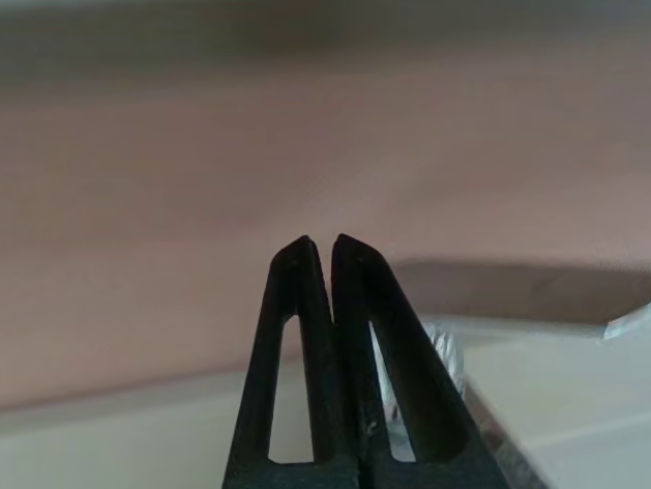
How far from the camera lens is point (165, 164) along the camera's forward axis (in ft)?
0.818

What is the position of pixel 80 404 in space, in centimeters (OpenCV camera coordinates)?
(-11.1, 7.2, 29.1)

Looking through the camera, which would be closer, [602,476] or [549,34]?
[549,34]

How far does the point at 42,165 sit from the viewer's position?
0.236 m

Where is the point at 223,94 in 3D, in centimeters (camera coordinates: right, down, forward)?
(-3.7, -5.3, 24.2)

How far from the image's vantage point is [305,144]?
263 mm

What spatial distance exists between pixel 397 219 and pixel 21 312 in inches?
6.37

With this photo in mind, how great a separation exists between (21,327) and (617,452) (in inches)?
12.31

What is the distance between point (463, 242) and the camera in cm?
31.2

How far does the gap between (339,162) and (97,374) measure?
0.141m

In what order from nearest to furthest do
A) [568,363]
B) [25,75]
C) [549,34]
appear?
[25,75], [549,34], [568,363]

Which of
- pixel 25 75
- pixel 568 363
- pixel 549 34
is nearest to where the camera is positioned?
pixel 25 75

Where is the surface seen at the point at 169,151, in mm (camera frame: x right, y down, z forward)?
(-58, -34, 248)

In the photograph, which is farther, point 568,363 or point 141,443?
point 568,363

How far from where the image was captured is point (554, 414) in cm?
37.2

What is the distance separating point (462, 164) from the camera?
11.37 inches

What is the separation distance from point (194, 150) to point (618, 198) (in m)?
0.198

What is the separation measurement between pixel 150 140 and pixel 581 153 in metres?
0.184

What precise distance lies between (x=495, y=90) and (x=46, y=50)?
0.167 metres

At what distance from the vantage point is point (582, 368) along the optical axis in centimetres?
36.1

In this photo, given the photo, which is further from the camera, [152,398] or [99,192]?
[152,398]

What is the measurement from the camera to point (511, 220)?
0.312 m

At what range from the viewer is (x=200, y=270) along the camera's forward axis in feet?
0.913
